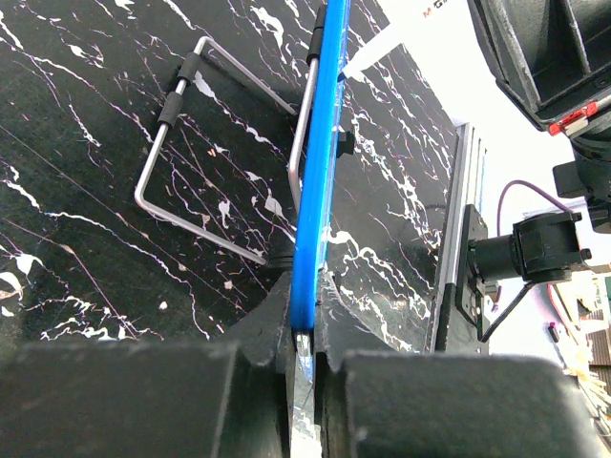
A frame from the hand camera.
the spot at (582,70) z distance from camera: 15.9 cm
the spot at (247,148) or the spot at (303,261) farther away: The spot at (247,148)
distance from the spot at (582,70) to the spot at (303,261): 15.7 cm
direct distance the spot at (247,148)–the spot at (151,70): 8.8 cm
